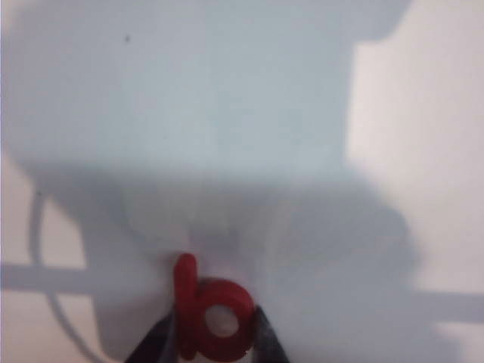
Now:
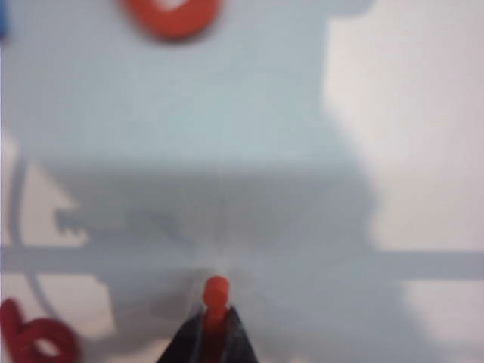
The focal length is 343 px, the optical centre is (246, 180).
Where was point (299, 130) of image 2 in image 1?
out of view
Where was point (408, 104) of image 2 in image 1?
out of view
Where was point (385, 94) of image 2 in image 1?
out of view
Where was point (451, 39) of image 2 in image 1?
out of view
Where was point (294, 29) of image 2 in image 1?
out of view
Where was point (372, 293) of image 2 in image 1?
out of view
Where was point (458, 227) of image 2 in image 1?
out of view
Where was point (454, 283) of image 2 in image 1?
out of view
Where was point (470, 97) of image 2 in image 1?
out of view
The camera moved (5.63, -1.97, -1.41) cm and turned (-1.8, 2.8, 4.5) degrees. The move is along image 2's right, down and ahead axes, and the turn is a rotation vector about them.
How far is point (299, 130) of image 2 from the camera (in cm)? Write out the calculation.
In image 1: out of view, so can't triangulate
Depth ≈ 9.5 cm
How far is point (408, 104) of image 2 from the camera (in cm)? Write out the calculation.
In image 1: out of view, so can't triangulate
Depth ≈ 9.3 cm
